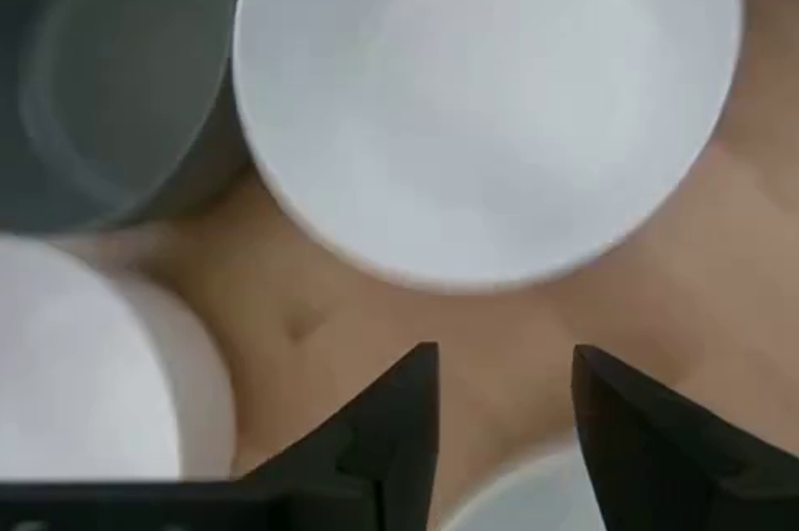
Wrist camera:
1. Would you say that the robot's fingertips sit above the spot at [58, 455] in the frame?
Yes.
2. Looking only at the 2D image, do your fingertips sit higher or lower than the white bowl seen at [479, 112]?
The fingertips are lower in the 2D image.
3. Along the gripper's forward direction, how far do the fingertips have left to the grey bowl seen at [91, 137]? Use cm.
Something like 16.8 cm.
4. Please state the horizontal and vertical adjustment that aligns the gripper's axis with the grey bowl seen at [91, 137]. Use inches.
Shift 7.6 in to the left and 1.1 in up.
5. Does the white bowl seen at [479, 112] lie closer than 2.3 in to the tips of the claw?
no
